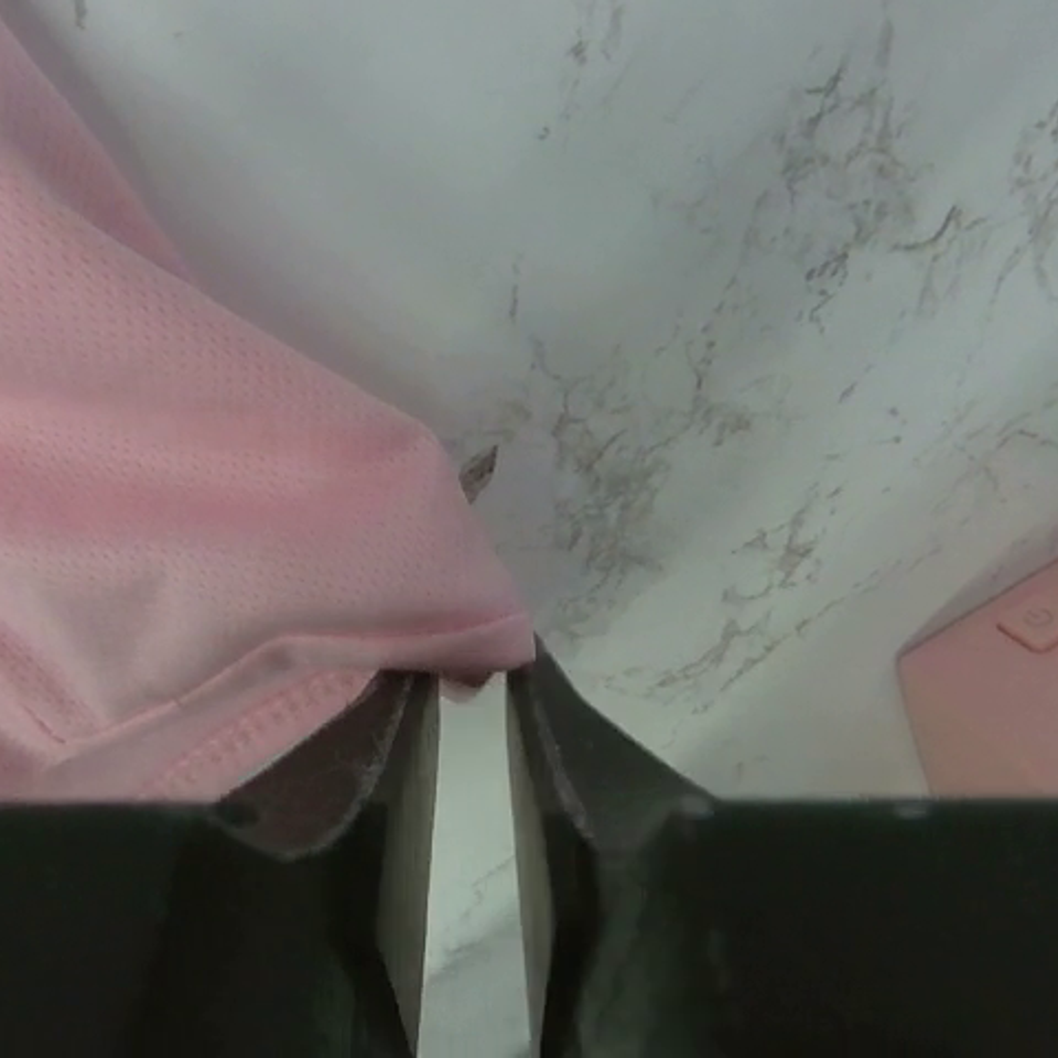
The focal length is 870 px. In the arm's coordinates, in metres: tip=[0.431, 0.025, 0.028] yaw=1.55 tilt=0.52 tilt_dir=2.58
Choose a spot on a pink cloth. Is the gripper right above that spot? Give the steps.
Pink cloth: pixel (104, 545)
Going straight down, the gripper lands at: (463, 638)
Gap right in the image: about -0.056 m
Gap up in the image: about 0.023 m
Image right, in the arm's axes = (cos(yaw), sin(yaw)) = (cos(1.55), sin(1.55)) = (0.021, 1.000)
Image up, in the arm's axes = (-sin(yaw), cos(yaw)) = (-1.000, 0.021)
Move = gap right * image right + gap up * image up = -0.056 * (0.021, 1.000) + 0.023 * (-1.000, 0.021) = (-0.024, -0.056) m
New position = tip + move = (0.431, 0.025) + (-0.024, -0.056) = (0.407, -0.031) m
Distance to move = sqrt((-0.024)^2 + (-0.056)^2) = 0.061 m
Lined up (within 0.02 m)? 0.061 >= 0.02, so no
